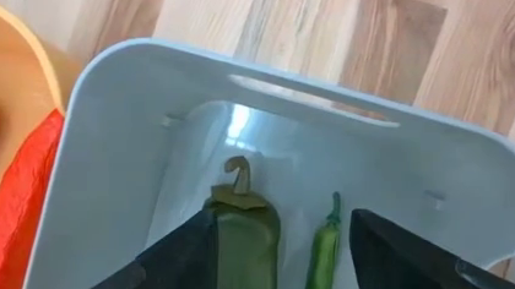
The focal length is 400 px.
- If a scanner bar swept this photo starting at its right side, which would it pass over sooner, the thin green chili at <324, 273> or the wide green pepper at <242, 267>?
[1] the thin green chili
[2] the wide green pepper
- [1]
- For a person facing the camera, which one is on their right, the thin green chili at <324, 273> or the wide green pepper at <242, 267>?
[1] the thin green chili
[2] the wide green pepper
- [2]
